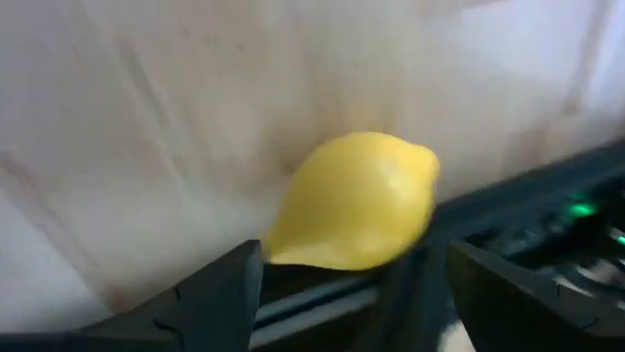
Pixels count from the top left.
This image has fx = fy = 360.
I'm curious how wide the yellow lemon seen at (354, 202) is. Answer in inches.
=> I'd estimate 2.0 inches.
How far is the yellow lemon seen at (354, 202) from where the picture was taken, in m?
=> 0.109 meters.
